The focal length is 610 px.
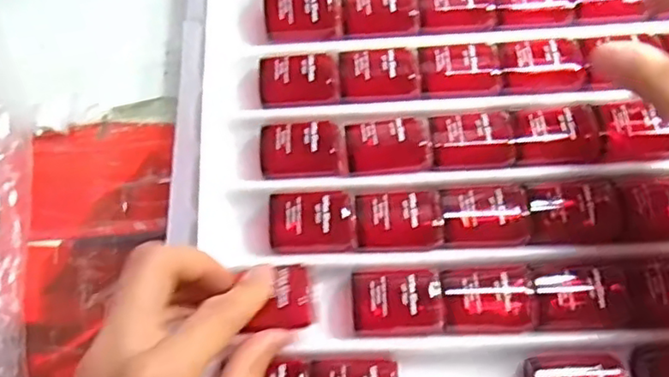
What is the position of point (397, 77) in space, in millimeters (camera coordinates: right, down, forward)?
(33, -59, 328)

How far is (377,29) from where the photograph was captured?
346mm

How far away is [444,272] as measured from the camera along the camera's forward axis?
297mm

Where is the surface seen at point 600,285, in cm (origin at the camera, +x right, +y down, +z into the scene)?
(12.4, 4.5, 28.9)

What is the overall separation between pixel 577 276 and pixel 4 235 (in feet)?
0.927

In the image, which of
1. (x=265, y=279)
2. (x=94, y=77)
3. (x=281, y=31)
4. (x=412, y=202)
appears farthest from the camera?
(x=94, y=77)

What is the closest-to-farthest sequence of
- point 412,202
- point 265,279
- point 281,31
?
point 265,279, point 412,202, point 281,31

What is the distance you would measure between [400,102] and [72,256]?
20.8 centimetres

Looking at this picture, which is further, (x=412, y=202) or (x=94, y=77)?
(x=94, y=77)

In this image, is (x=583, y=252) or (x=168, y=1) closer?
(x=583, y=252)

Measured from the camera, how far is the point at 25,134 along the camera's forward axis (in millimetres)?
330

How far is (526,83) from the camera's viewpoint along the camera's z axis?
1.078 feet

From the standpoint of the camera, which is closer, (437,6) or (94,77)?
(437,6)

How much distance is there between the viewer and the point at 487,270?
294 millimetres

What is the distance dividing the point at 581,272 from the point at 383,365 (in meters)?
0.103

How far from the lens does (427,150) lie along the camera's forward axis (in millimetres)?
313

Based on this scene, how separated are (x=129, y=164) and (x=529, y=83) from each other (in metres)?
0.233

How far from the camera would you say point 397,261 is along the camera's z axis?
301 mm

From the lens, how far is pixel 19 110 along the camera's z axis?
362 mm

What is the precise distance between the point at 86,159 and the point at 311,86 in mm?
149

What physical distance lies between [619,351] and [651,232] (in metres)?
0.061

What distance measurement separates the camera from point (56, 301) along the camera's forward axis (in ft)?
1.131

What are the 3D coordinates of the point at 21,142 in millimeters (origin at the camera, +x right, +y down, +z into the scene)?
(-168, -25, 327)
